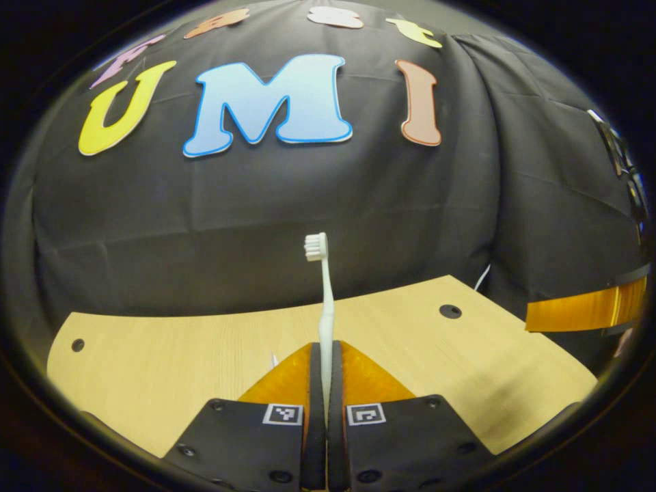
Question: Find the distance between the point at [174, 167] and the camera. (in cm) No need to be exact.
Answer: From where the picture was taken, the point at [174, 167] is about 42 cm away.

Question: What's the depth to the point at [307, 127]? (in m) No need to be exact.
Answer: The distance between the lens and the point at [307, 127] is 0.46 m.

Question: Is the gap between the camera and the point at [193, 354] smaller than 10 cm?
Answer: No.

